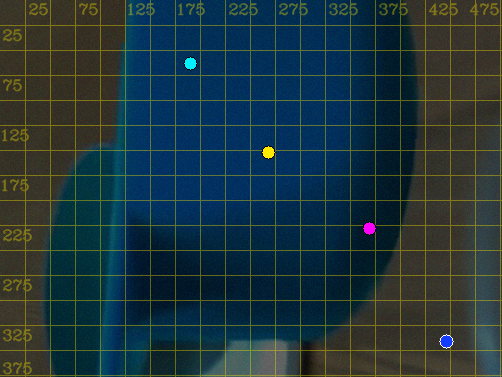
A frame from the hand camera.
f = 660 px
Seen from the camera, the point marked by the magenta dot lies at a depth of 0.10 m.
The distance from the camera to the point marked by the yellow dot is 0.09 m.
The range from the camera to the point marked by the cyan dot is 0.09 m.
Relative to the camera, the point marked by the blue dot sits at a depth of 0.31 m.
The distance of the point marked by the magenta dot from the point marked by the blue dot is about 0.23 m.
